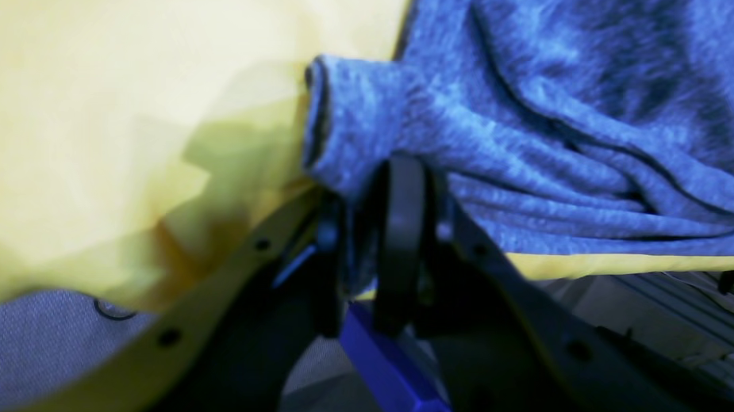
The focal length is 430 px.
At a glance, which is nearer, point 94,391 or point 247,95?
point 94,391

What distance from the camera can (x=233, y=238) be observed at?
11.9 centimetres

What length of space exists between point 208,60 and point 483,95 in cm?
8.3

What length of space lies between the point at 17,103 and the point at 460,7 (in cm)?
10.6

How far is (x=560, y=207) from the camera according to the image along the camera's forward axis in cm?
17.7

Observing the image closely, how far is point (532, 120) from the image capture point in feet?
0.497

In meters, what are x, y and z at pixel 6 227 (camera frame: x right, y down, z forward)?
(-0.075, 0.005, 0.090)

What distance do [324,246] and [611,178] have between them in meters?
0.153

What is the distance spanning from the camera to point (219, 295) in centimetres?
7.2

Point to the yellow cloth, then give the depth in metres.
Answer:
[59, 66], 0.085 metres

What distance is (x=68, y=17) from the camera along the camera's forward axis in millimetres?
82

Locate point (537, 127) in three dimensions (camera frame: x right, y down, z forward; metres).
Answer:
(0.062, -0.029, 0.154)

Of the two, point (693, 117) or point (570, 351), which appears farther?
point (693, 117)

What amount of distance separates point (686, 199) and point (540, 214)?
4.34 inches

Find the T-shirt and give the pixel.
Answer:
[616,66]

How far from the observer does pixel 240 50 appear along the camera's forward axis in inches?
3.82

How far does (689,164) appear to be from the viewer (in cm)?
20.3

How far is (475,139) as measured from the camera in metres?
0.134

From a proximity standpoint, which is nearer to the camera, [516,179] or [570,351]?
[570,351]
